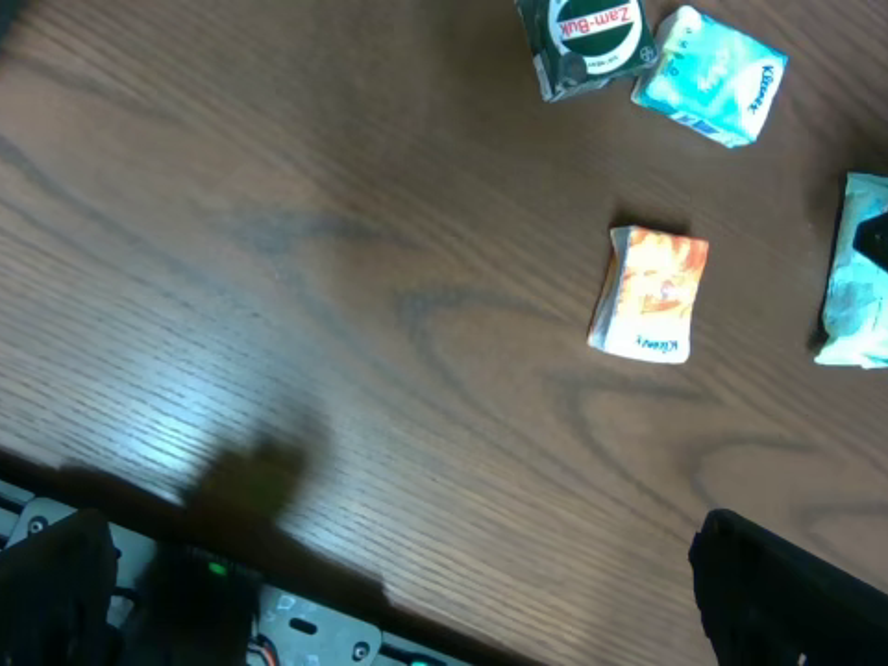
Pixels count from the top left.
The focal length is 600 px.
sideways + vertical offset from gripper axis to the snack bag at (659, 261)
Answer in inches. 5.8 to the right, 1.5 down
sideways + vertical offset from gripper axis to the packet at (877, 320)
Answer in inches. 11.8 to the right, 3.3 down
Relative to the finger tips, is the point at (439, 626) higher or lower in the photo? lower
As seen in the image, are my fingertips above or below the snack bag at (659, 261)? below
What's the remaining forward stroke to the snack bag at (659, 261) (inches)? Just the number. 9.8
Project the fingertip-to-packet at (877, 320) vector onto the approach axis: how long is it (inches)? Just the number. 10.6
